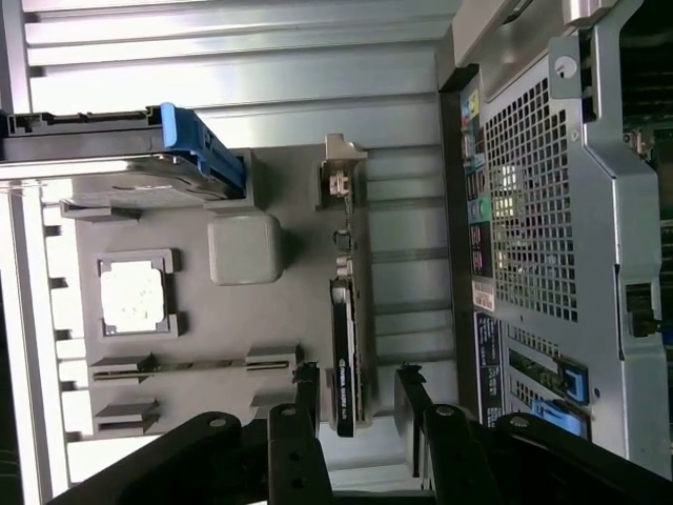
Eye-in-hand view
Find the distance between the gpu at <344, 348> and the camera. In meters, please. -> Approx. 0.238 m
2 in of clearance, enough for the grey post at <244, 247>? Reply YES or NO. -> YES
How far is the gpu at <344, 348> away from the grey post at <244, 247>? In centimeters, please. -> Approx. 9.8 cm
